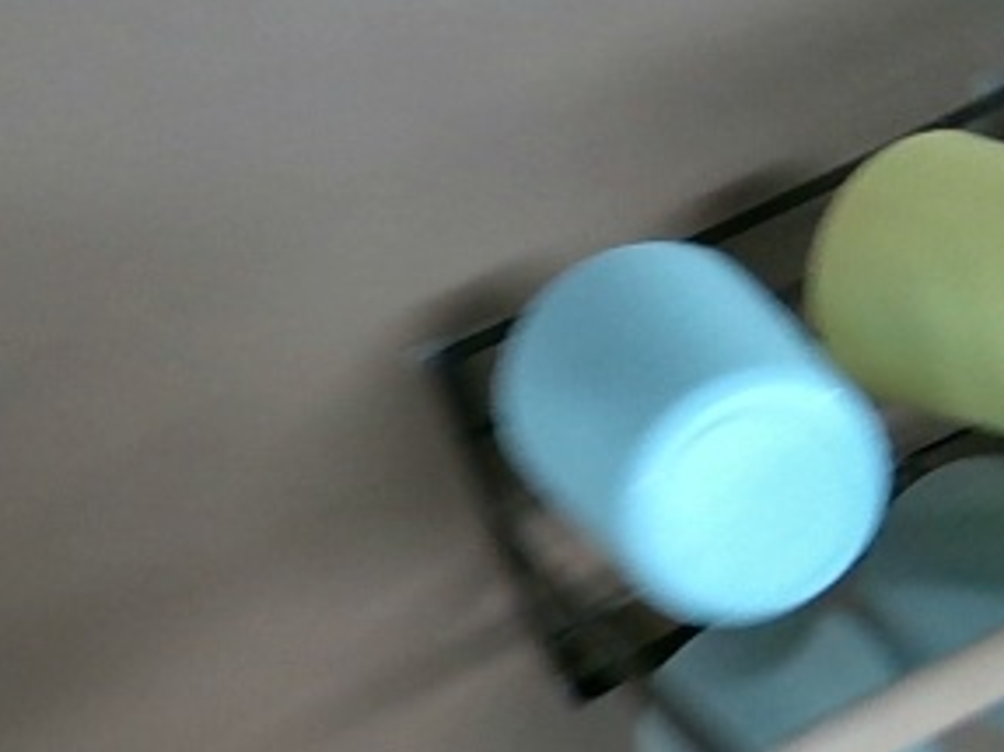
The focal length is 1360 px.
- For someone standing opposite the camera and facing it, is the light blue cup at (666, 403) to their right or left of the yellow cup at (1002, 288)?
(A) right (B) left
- A
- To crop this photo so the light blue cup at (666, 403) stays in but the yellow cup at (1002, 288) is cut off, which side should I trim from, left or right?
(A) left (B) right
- B
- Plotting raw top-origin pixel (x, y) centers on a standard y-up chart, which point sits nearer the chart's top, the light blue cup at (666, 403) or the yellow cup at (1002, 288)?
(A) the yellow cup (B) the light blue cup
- B
